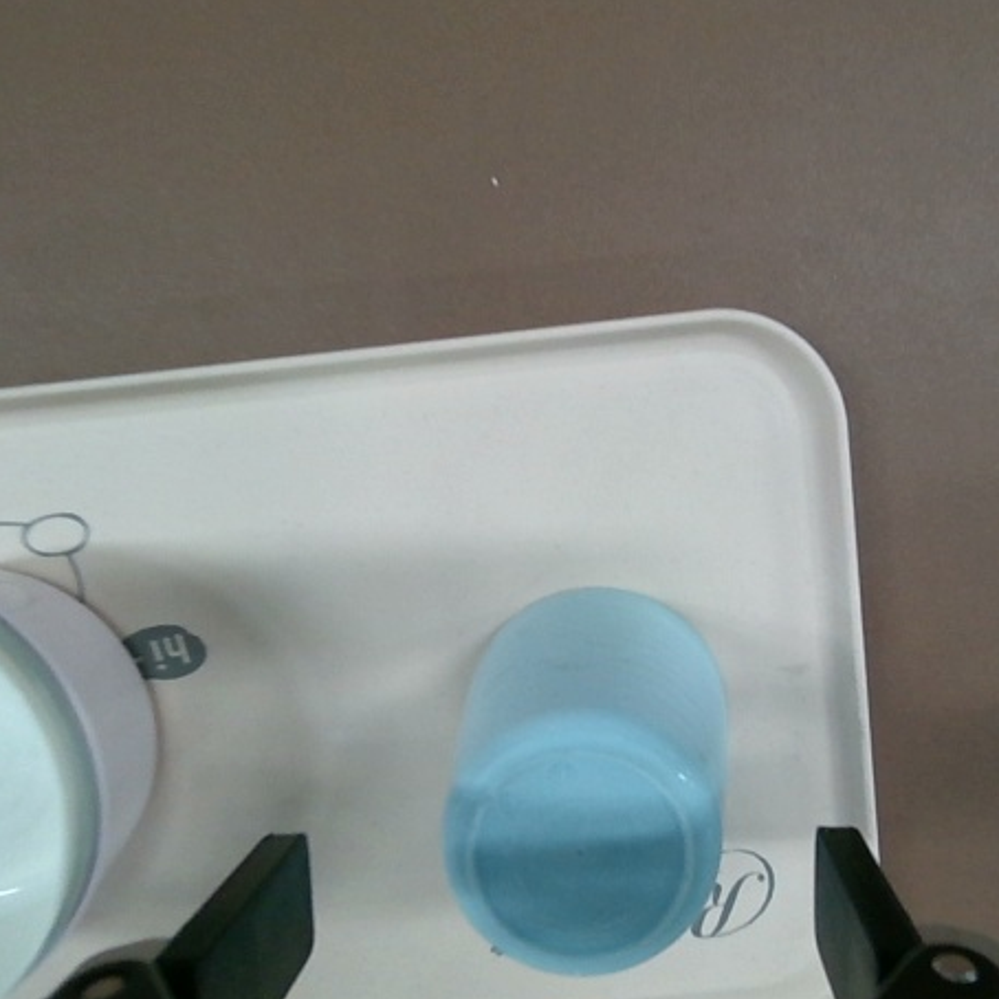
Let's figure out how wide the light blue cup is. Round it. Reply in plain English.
5 centimetres
